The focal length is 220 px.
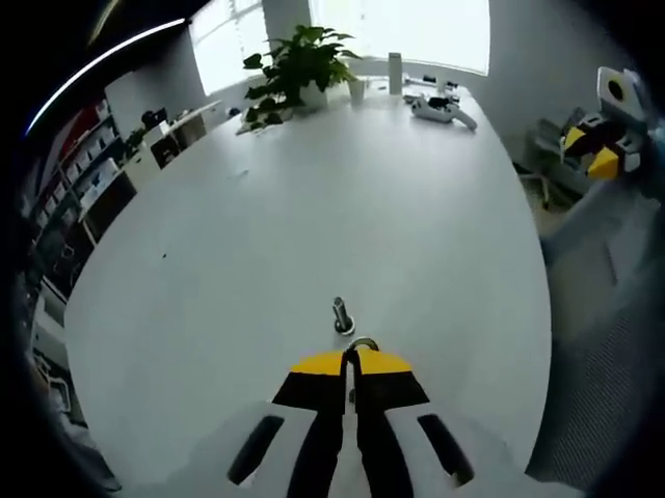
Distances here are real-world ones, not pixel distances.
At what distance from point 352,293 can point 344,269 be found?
33mm

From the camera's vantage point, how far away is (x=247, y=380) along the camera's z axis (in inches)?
7.06

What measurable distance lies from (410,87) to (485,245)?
1166 mm

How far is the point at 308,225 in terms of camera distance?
0.994 feet

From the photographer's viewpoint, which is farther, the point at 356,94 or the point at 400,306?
the point at 356,94

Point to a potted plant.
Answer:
(296, 64)

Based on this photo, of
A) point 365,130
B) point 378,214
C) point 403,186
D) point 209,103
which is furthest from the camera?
point 209,103

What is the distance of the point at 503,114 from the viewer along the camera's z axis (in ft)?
4.45

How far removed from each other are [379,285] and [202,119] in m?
3.40

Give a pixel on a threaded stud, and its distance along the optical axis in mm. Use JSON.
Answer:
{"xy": [341, 314], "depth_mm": 172}

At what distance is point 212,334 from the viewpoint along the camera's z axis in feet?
0.69

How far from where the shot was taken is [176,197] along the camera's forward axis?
43.1 cm

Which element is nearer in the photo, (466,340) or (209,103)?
(466,340)

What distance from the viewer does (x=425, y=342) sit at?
0.19 m

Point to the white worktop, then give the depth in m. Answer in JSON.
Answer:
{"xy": [416, 228], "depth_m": 0.279}

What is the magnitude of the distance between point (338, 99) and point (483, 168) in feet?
2.37

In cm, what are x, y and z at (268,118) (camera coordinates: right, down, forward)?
(-24.2, -41.7, 56.8)

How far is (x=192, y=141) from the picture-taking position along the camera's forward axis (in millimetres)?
2509

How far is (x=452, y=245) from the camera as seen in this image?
257 millimetres

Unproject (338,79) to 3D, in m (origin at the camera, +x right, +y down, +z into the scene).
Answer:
(-0.029, -0.709, 0.699)

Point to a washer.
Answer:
(362,341)
